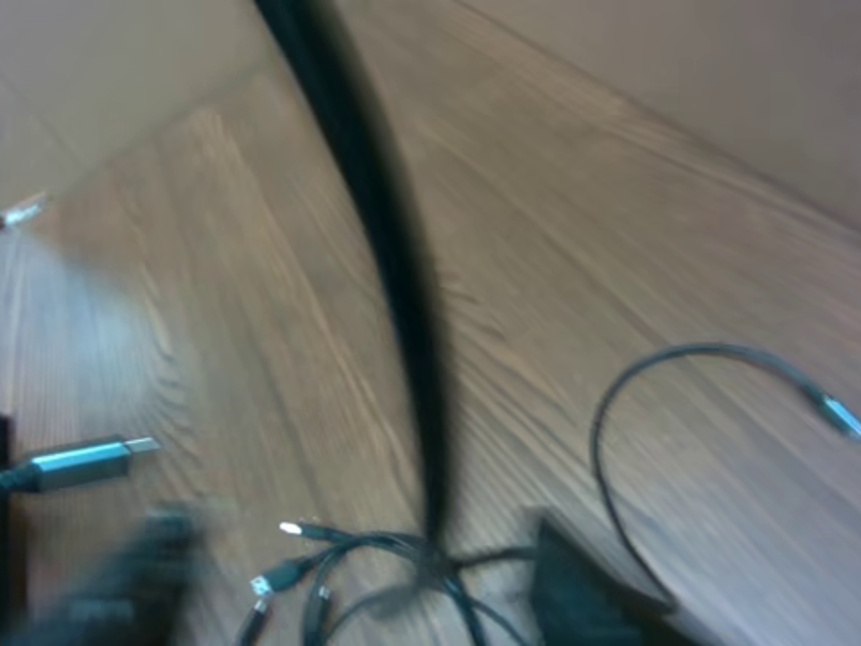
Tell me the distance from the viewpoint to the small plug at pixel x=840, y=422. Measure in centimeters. 36.4 centimeters.
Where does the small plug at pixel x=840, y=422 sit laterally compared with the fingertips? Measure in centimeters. 29.6 centimeters to the right.
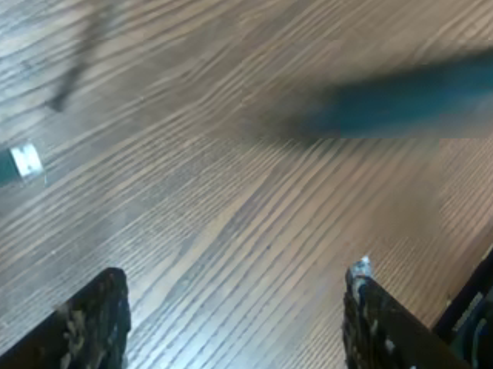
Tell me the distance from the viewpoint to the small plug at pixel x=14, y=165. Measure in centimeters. 27.4 centimeters.
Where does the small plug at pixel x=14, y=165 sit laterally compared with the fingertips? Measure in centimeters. 12.5 centimeters to the left.
